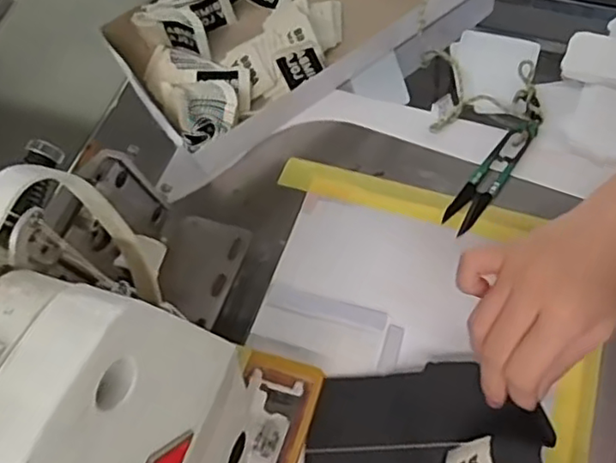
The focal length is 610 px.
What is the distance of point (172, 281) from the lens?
420 millimetres

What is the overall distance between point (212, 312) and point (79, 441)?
229mm

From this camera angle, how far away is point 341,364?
414mm

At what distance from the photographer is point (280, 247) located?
454mm

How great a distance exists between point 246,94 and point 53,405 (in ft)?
1.160

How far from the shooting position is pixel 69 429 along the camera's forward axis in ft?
0.568

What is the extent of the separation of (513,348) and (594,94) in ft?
0.798

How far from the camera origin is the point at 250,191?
47.4cm

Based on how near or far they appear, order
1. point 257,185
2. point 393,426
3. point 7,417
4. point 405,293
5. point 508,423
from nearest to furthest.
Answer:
point 7,417, point 508,423, point 393,426, point 405,293, point 257,185

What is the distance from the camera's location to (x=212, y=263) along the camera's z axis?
1.379ft

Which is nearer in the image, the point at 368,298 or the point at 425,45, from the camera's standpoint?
the point at 368,298

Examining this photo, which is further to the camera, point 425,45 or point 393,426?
point 425,45

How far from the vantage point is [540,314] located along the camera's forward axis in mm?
313

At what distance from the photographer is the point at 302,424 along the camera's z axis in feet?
1.270

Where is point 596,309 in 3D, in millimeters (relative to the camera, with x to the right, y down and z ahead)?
(150, 41, 308)

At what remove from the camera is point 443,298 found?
0.412m

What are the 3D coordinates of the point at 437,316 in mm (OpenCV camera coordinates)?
(86, 55, 409)

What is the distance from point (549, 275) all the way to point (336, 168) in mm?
194

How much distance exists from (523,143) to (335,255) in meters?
0.163

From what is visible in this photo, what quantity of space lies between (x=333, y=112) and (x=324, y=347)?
0.179 metres

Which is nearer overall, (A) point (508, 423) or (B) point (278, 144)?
(A) point (508, 423)

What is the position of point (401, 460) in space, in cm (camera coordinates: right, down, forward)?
(5.6, 12.9, 37.1)

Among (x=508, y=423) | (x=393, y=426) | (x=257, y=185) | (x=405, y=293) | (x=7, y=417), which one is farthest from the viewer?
(x=257, y=185)
